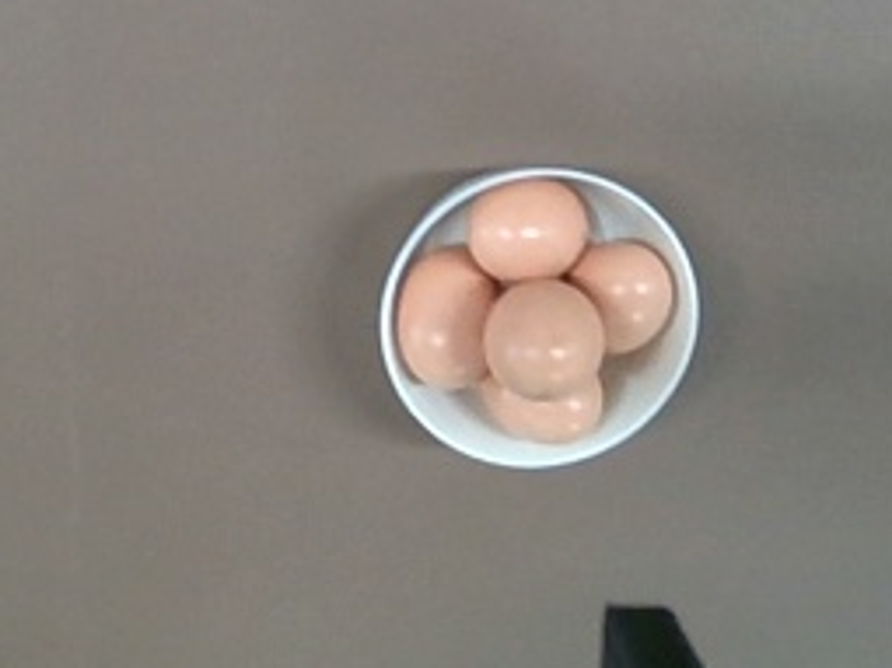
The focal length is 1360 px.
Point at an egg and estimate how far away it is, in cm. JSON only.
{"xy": [526, 225], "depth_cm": 49.6}
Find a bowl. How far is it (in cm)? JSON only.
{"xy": [641, 379], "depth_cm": 52.2}
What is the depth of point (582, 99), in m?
0.534
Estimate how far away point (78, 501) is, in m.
0.569
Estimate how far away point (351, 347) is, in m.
0.557
